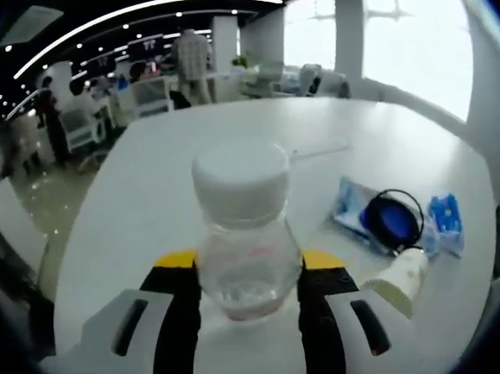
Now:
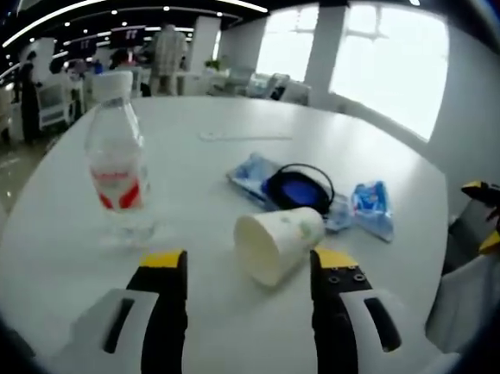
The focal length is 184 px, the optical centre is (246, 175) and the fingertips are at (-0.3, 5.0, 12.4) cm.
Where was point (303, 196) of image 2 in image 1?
[400, 226]
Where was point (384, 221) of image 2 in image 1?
[459, 239]
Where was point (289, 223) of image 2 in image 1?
[414, 276]
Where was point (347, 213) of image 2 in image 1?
[434, 237]
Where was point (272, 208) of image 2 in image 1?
[379, 248]
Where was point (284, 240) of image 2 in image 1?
[414, 296]
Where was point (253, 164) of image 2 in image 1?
[347, 194]
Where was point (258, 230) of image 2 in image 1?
[395, 294]
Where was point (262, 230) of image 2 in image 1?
[401, 293]
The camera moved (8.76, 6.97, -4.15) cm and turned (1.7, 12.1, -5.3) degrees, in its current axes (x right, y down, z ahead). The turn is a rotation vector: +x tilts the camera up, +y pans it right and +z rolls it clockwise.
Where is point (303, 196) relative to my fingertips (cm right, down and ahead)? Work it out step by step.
In image 1: (400, 226)
Lens distortion: too large to triangulate
Depth by eye ~ 27.8 cm
Right of the camera ~ 9.0 cm
Down from the camera ~ 3.2 cm
From the fingertips = (right, down, depth) - fingertips = (9.0, 3.2, 27.8) - (-0.3, 5.0, 12.4) = (9.3, -1.8, 15.4) cm
Between the fingers? no
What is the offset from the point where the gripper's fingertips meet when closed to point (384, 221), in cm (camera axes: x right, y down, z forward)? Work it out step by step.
In image 1: (459, 239)
Lens distortion: too large to triangulate
Depth by eye ~ 23.3 cm
Right of the camera ~ 23.0 cm
Down from the camera ~ 7.7 cm
From the fingertips = (right, down, depth) - fingertips = (23.0, 7.7, 23.3) - (-0.3, 5.0, 12.4) = (23.3, 2.7, 10.9) cm
Between the fingers? no
